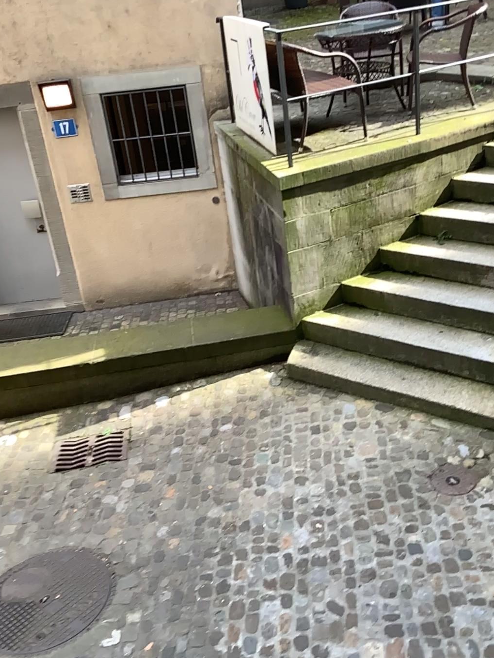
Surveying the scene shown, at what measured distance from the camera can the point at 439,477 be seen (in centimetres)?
444

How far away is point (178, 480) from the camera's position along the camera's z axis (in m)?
4.87

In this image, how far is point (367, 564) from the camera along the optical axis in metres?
3.94

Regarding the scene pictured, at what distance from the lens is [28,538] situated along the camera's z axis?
15.0 feet

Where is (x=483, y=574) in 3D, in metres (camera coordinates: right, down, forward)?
(1.15, 1.19, 3.74)

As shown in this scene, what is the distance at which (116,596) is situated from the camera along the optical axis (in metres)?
4.05

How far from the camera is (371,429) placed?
498 cm

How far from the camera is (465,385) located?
195 inches

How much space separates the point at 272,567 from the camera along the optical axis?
13.2 ft

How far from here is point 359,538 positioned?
4113mm
